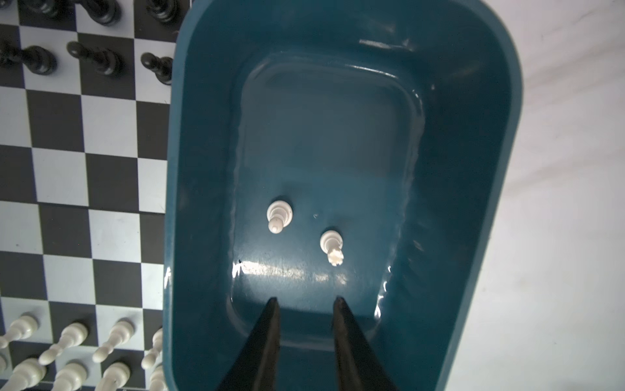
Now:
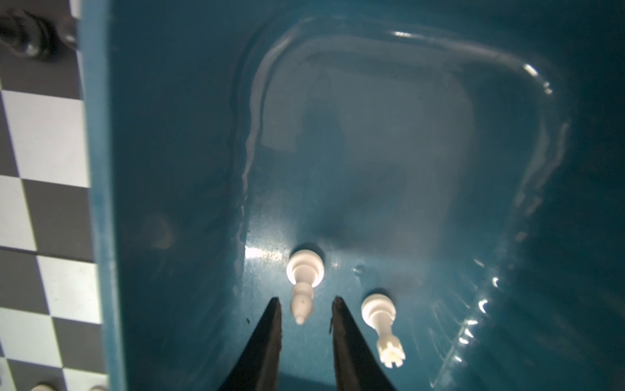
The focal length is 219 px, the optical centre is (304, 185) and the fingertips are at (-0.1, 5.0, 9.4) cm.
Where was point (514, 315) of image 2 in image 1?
[415, 232]
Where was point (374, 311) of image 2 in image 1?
[327, 239]
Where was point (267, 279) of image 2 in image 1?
[252, 225]
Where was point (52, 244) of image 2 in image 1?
[100, 200]
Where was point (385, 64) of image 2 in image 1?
[322, 78]
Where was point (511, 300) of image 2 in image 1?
[413, 223]
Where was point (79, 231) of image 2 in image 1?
[122, 189]
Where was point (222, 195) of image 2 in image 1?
[223, 159]
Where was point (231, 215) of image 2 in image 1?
[228, 176]
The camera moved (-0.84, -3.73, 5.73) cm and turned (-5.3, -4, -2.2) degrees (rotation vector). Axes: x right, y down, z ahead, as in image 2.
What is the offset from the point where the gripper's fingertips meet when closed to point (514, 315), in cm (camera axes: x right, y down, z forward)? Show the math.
Match in image 1: (415, 232)
Lens distortion: small
Without the rotation = (415, 232) rotated by (5.3, 4, 2.2) degrees = (431, 217)
Shift in y = 217 - 315 = -98 px
Pixels from centre = 217 - 185 = 32 px
Depth = (focal length · move down - pixels from centre · move ahead) / shift = (219 · (-3.73) - 32 · 5.73) / (-98) = (-816.87 - 183.36) / (-98) = -1000.23 / (-98) = 10.2 cm
Right of the camera ≈ 9.8 cm
Down from the camera ≈ 5.7 cm
From the fingertips = (right, down, depth) - fingertips = (9.8, 5.7, 10.2) - (-0.1, 5.0, 9.4) = (9.9, 0.7, 0.8) cm
Is that point where the fingertips would close? no
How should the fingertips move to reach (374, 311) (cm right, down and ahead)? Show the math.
Match in image 1: (327, 239)
Lens distortion: small
Without the rotation = (327, 239) rotated by (5.3, 4, 2.2) degrees = (340, 219)
Shift in y = 219 - 311 = -92 px
Pixels from centre = 219 - 185 = 34 px
Depth = (focal length · move down - pixels from centre · move ahead) / shift = (219 · (-3.73) - 34 · 5.73) / (-92) = (-816.87 - 194.82) / (-92) = -1011.69 / (-92) = 11.0 cm
Right of the camera ≈ 3.5 cm
Down from the camera ≈ 6.0 cm
From the fingertips = (right, down, depth) - fingertips = (3.5, 6.0, 11.0) - (-0.1, 5.0, 9.4) = (3.6, 1.0, 1.6) cm
Is that point where the fingertips would close? maybe
